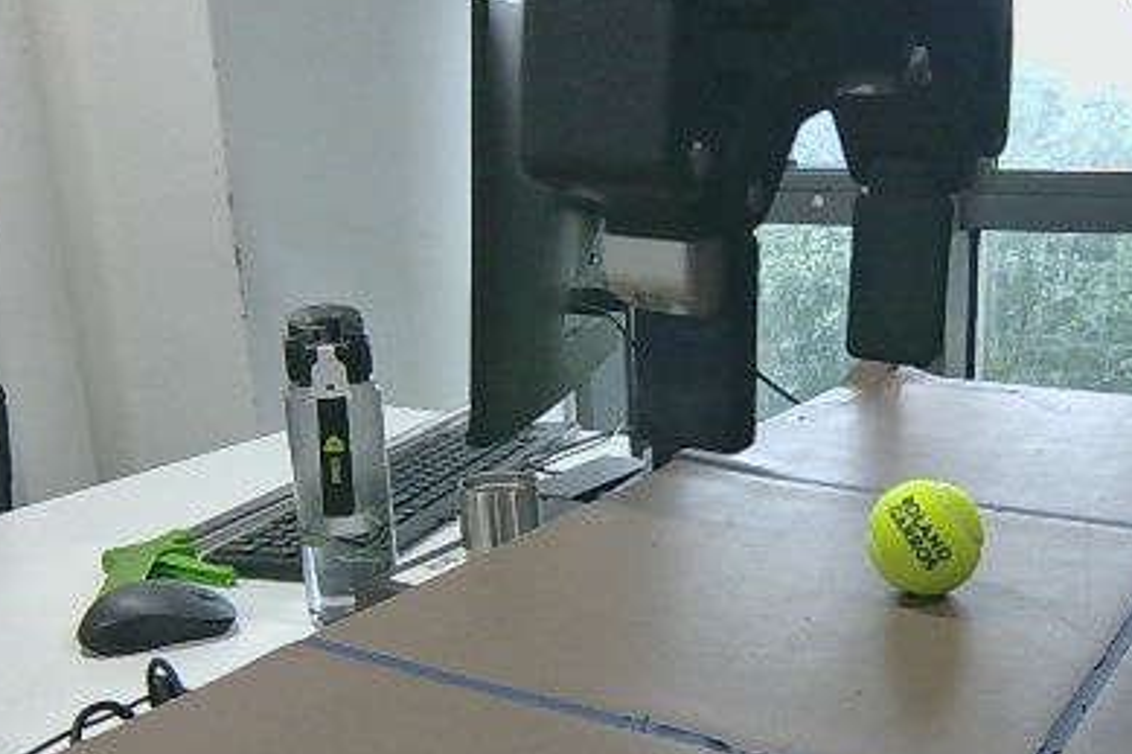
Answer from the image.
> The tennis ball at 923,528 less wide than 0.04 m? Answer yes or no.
No
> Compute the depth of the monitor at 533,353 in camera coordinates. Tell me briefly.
In this image, the depth of the monitor at 533,353 is roughly 107.6 cm.
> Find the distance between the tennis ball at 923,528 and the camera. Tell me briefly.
The depth of the tennis ball at 923,528 is 76.3 cm.
